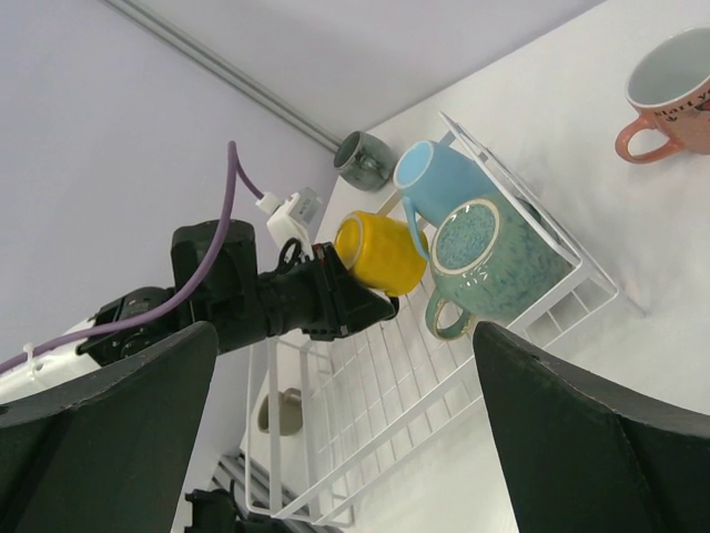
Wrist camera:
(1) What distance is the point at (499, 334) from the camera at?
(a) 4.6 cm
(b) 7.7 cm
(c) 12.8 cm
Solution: (c) 12.8 cm
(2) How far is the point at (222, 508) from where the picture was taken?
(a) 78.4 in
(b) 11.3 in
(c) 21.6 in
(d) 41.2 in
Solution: (c) 21.6 in
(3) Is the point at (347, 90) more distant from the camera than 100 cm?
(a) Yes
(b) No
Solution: (b) No
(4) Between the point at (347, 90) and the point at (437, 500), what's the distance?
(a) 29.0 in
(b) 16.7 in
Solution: (a) 29.0 in
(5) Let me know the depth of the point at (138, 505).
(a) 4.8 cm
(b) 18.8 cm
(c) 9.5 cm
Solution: (c) 9.5 cm
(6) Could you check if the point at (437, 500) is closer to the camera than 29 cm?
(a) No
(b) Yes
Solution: (a) No
